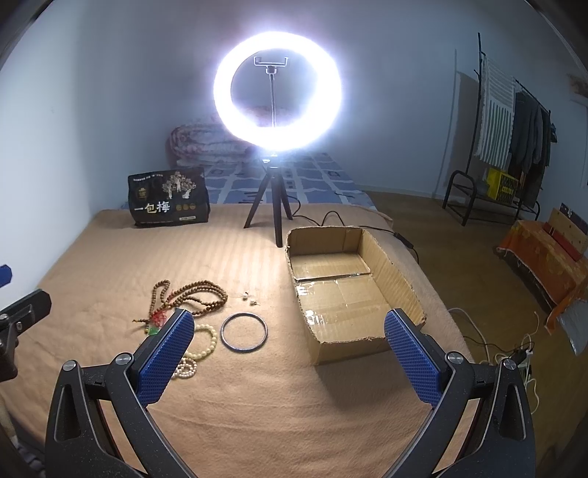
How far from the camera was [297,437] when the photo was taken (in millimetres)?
190

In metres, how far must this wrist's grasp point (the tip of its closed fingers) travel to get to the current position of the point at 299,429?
0.192

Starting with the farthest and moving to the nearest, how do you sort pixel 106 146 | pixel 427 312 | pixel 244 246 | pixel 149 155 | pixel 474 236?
pixel 474 236
pixel 149 155
pixel 106 146
pixel 244 246
pixel 427 312

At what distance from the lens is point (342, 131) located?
157.2 cm

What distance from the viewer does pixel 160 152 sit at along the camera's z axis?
102.1 cm

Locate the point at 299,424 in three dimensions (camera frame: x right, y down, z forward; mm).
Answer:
(12, 212, 204)

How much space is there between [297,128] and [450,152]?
2.010m

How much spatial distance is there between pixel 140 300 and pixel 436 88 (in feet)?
7.569

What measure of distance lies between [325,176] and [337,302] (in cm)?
80.3

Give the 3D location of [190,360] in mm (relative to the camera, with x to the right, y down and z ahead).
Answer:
(-138, 161, 264)

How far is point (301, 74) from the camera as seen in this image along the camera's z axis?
0.356 m

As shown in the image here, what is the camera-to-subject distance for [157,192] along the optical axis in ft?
1.742

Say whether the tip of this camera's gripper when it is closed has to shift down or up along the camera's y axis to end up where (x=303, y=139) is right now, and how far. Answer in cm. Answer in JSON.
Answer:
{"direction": "up", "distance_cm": 25.4}

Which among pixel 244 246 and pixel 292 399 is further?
pixel 244 246

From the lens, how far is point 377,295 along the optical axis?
38.1cm

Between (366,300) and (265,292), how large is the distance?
0.179 m

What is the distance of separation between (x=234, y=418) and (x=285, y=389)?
0.076m

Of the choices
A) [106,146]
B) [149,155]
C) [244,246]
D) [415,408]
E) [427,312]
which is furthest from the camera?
[149,155]

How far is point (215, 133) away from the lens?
42.53 inches

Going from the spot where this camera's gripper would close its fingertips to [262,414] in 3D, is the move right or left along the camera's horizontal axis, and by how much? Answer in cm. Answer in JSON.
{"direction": "left", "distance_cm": 3.3}

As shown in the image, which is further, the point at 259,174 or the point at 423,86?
the point at 423,86

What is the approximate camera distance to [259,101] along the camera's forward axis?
40.1 centimetres

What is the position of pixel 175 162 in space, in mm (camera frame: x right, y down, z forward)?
(-666, -478, 1143)

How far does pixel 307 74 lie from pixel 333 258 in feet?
1.266

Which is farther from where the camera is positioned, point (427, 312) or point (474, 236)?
point (474, 236)

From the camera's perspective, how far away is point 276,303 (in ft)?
1.208

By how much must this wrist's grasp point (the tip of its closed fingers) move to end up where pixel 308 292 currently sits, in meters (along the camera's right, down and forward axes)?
(0.031, 0.046, 0.256)
